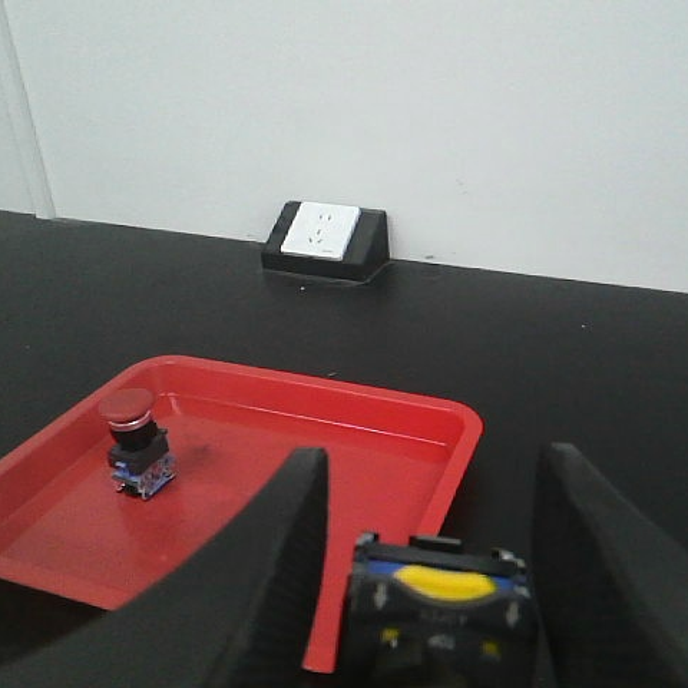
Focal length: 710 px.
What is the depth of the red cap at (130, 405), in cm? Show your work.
Physical size ~ 3.8 cm
Edge pixels: (99, 405), (152, 405)
Size in the image = 152 - 99 = 53 px
Distance = focal length * physical size / size in the image = 710 * 3.8 / 53 = 50.9 cm
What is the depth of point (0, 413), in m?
0.645
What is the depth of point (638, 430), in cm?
61.2
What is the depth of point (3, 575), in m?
0.432
